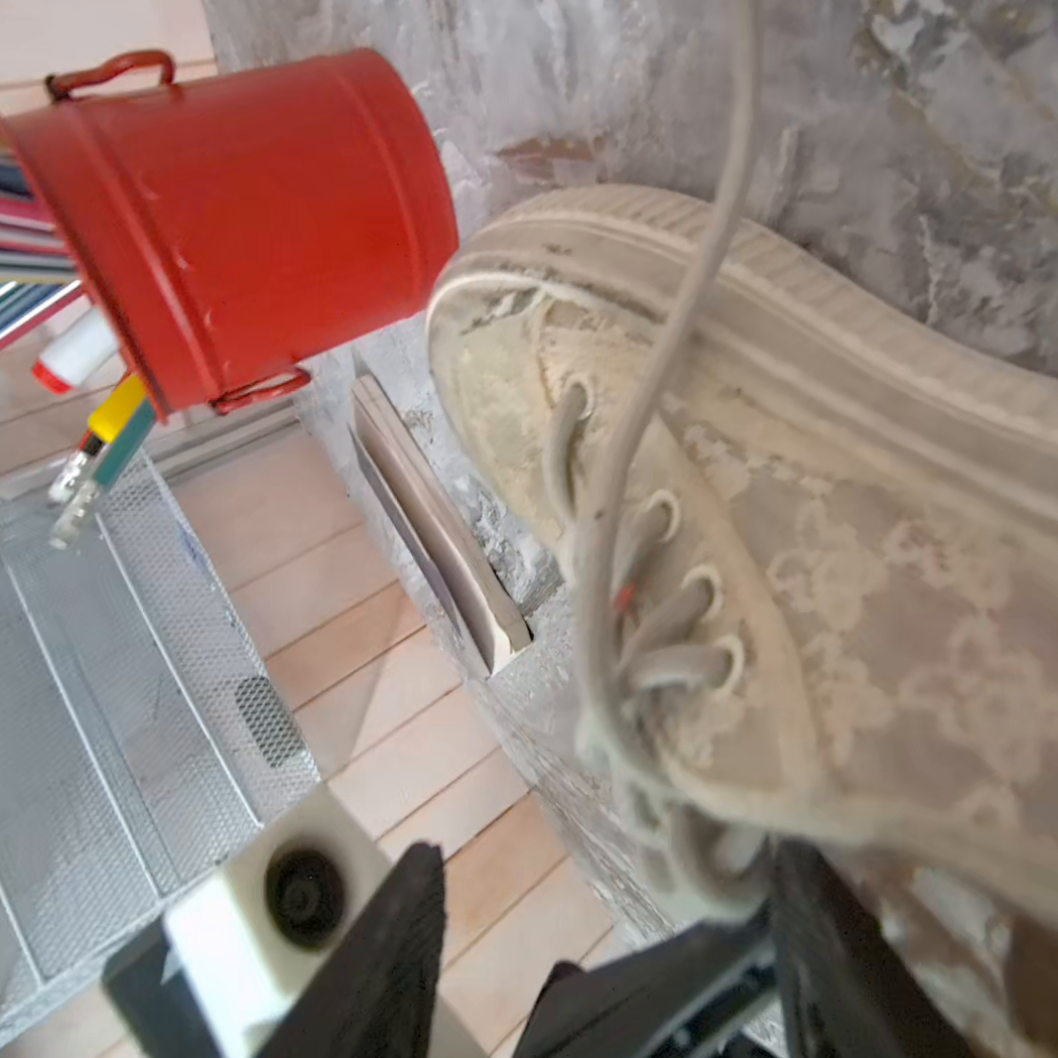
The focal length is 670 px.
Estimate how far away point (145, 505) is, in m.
0.560
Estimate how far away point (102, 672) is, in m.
0.503
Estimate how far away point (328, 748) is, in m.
0.623
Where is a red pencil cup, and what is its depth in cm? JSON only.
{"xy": [250, 200], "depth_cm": 20.9}
